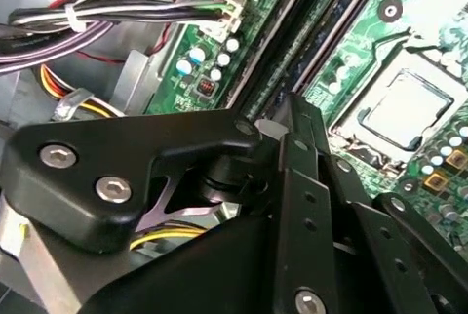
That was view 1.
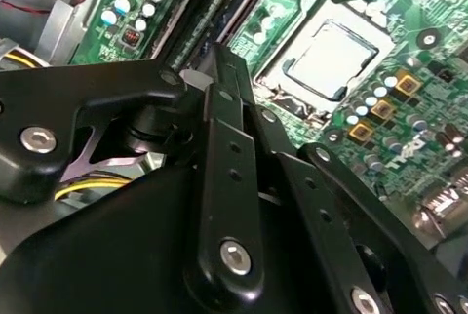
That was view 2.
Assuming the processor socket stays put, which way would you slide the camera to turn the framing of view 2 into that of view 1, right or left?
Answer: left
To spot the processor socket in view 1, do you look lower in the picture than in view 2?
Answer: yes
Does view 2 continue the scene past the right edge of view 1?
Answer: yes
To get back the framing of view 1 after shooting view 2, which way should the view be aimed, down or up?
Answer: up
